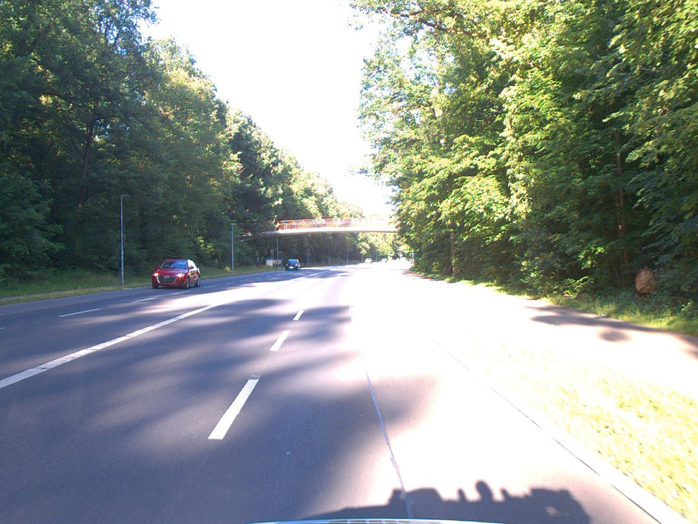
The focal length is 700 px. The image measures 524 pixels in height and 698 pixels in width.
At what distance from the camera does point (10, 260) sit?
1319 inches

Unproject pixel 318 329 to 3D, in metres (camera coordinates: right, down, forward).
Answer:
(-0.67, 1.44, 15.63)

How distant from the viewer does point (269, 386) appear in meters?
8.56

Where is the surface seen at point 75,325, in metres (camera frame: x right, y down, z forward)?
(-6.07, 1.34, 15.62)

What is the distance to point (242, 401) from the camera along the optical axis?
762cm

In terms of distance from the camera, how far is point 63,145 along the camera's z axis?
5346 cm

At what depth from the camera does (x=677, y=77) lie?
1308cm

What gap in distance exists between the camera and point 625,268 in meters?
22.9

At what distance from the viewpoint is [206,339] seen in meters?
13.2

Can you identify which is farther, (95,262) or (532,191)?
(95,262)

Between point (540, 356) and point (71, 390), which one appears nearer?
point (71, 390)

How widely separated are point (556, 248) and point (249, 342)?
15.3m

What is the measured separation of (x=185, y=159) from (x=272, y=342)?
46.6 metres

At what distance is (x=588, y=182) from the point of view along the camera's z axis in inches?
815

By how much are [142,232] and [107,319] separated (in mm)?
43171

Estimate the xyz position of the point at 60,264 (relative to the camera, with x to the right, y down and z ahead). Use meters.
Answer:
(-17.96, 0.15, 43.83)

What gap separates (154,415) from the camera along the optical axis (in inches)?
274

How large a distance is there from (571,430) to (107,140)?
46.2m

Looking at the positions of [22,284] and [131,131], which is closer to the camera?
[22,284]

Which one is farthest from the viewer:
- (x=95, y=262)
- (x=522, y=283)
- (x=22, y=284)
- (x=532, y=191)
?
(x=95, y=262)

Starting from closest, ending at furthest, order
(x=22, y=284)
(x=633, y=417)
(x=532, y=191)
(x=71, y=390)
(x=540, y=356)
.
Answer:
(x=633, y=417) → (x=71, y=390) → (x=540, y=356) → (x=532, y=191) → (x=22, y=284)

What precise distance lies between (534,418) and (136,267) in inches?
1921

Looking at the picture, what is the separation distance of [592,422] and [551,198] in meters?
15.5
